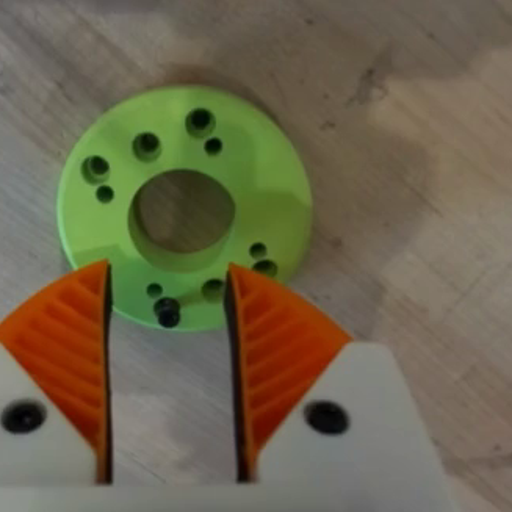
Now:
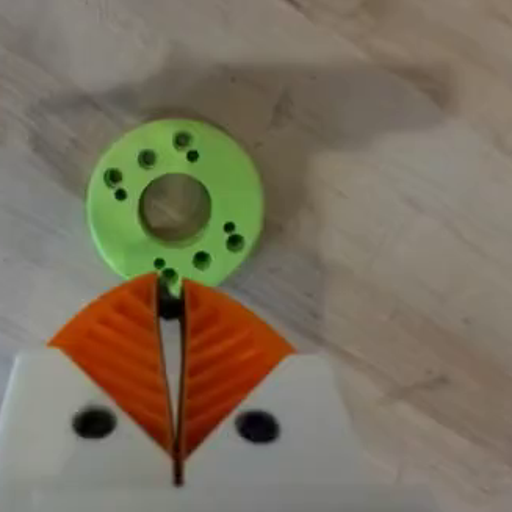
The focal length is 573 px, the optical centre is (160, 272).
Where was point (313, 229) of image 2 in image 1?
[385, 251]
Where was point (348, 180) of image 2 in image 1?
[449, 192]
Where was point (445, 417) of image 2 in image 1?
[502, 501]
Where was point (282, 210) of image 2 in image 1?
[346, 220]
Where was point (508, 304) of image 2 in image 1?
out of view
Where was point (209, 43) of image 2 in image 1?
out of view
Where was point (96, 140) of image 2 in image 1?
[93, 85]
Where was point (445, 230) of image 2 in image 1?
out of view
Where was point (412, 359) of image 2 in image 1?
[478, 430]
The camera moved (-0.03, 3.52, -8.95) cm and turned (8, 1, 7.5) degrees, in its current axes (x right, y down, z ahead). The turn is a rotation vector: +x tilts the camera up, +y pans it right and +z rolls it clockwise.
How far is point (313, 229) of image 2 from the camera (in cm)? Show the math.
Same point in image 1: (385, 251)
Lens distortion: small
With the camera's turn undone = (385, 251) rotated by (-8, -1, -7.5) degrees = (374, 302)
Shift in y = 302 - 229 = 73 px
Pixels from centre = 302 - 272 = 30 px
Depth = (focal length × move down - pixels from centre × move ahead) / shift = (573 × 3.52 - 30 × (-8.95)) / 73 = (2016.96 - (-268.5)) / 73 = 2285.46 / 73 = 31.3 cm
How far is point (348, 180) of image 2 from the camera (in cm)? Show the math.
Same point in image 1: (449, 192)
Lens distortion: small
With the camera's turn undone = (449, 192) rotated by (-8, -1, -7.5) degrees = (425, 237)
Shift in x = 425 - 348 = 77 px
Pixels from centre = 425 - 160 = 265 px
Depth = (focal length × move right - pixels from centre × move ahead) / shift = (573 × (-0.03) - 265 × (-8.95)) / 77 = (-17.19 - (-2371.75)) / 77 = 2354.56 / 77 = 30.6 cm
